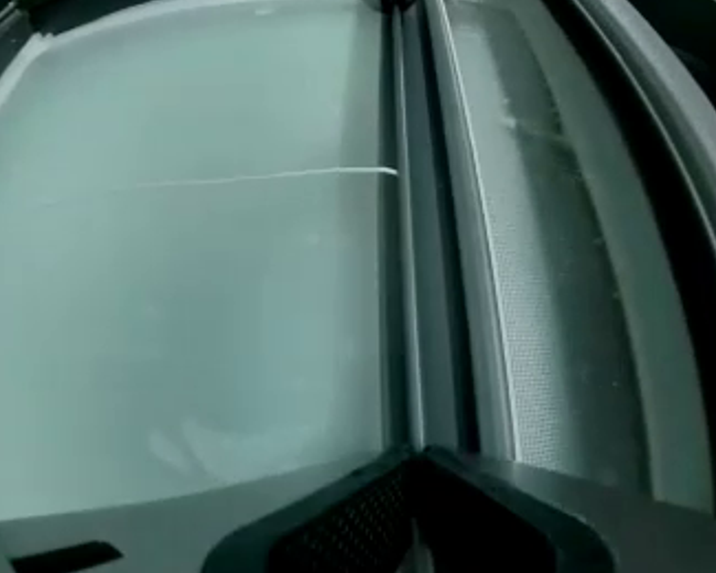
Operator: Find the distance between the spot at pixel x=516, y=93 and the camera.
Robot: 25 centimeters.
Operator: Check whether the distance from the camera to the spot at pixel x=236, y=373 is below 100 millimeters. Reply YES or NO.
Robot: NO.
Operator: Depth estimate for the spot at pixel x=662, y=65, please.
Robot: 13 centimeters.
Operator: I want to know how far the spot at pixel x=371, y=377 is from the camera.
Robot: 18 centimeters.
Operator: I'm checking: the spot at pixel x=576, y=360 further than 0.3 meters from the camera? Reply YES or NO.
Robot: NO.
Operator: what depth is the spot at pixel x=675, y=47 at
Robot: 34 centimeters.
